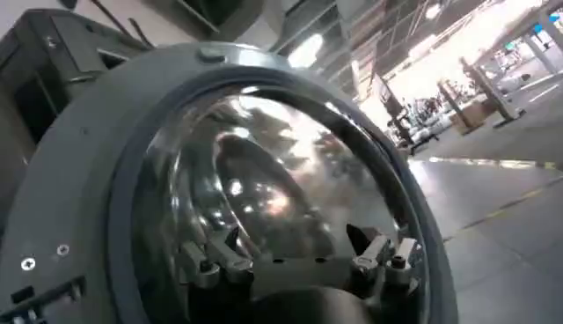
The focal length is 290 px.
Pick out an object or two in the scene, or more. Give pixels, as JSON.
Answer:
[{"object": "dryer door", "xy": [80, 177]}]

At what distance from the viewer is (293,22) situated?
5.711m
